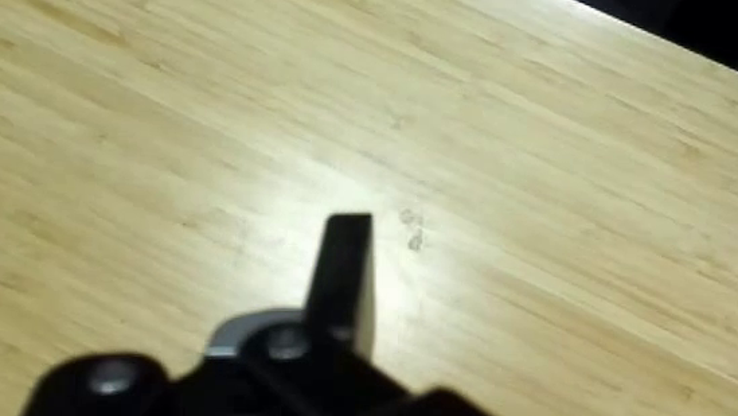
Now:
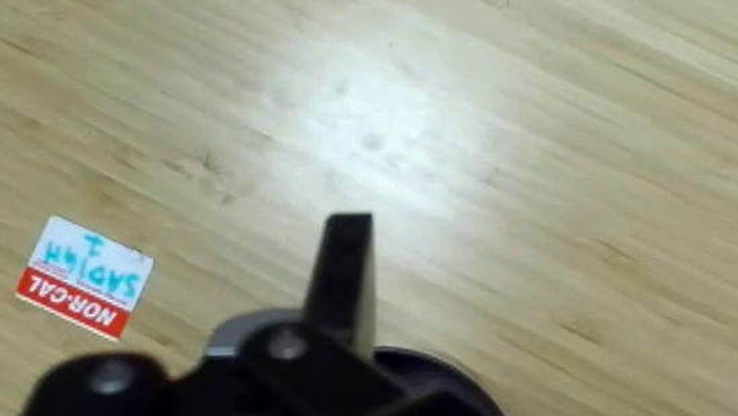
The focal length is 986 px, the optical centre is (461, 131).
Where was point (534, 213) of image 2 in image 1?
out of view
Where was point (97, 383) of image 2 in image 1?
on the gripper
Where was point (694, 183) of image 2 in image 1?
[562, 398]
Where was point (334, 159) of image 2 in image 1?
hidden
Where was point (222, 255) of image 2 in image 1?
out of view
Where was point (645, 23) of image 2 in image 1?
[522, 261]
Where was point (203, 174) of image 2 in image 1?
hidden
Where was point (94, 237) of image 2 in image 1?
out of view
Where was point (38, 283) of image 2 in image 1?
out of view
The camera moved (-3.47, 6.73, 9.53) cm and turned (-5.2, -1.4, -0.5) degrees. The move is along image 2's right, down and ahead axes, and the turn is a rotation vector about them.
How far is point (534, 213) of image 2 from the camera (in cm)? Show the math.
Same point in image 1: out of view, so can't triangulate
Depth ≈ 41.0 cm
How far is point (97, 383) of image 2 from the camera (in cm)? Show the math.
Same point in image 1: it moves with the camera, so can't triangulate
Depth ≈ 10.5 cm
